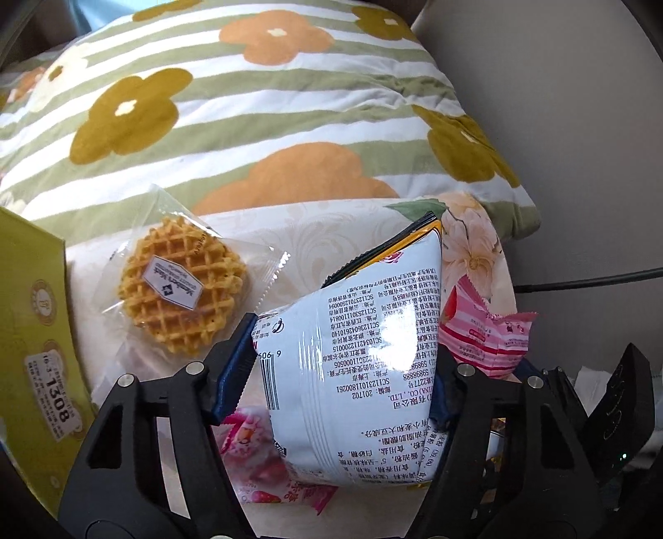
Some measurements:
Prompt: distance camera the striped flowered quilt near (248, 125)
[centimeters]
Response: Around 38 centimeters.

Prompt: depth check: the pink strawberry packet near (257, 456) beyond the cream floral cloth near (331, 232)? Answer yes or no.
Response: No.

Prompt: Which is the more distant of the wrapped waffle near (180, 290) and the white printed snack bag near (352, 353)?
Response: That's the wrapped waffle.

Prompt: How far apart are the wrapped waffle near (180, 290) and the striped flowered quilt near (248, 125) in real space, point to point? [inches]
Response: I get 14 inches.

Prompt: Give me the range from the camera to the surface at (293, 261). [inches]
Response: I'd estimate 7 inches.

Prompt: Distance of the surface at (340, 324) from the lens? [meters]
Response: 0.08 meters, roughly.

